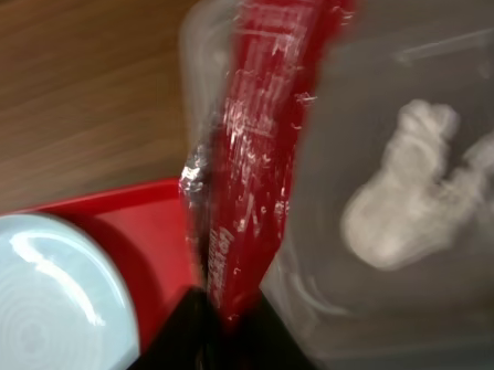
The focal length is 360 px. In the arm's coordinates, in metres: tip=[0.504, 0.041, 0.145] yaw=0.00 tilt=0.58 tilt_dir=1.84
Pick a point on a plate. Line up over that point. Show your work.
Plate: pixel (23, 305)
Where the gripper would land: (222, 301)
Offset right in the picture ~ -0.179 m
Offset up in the picture ~ -0.044 m
Picture right, in the arm's axes = (cos(yaw), sin(yaw)) = (cos(0.00), sin(0.00)) = (1.000, 0.000)
Picture up, in the arm's axes = (-sin(yaw), cos(yaw)) = (0.000, 1.000)
Move = offset right * picture right + offset up * picture up = -0.179 * (1.000, 0.000) + (-0.044) * (0.000, 1.000) = (-0.179, -0.044) m
Goal = tip + move = (0.504, 0.041) + (-0.179, -0.044) = (0.325, -0.003) m
Length of the move = sqrt((-0.179)**2 + (-0.044)**2) = 0.184 m
Already lined up (within 0.02 m)? 0.184 >= 0.02, so no
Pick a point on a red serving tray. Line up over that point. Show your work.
Red serving tray: pixel (132, 217)
Where the gripper would land: (222, 301)
Offset right in the picture ~ -0.095 m
Offset up in the picture ~ 0.022 m
Picture right, in the arm's axes = (cos(yaw), sin(yaw)) = (cos(0.00), sin(0.00)) = (1.000, 0.000)
Picture up, in the arm's axes = (-sin(yaw), cos(yaw)) = (0.000, 1.000)
Move = offset right * picture right + offset up * picture up = -0.095 * (1.000, 0.000) + 0.022 * (0.000, 1.000) = (-0.095, 0.022) m
Goal = tip + move = (0.504, 0.041) + (-0.095, 0.022) = (0.409, 0.063) m
Length of the move = sqrt((-0.095)**2 + 0.022**2) = 0.098 m
Already lined up (within 0.02 m)? 0.098 >= 0.02, so no
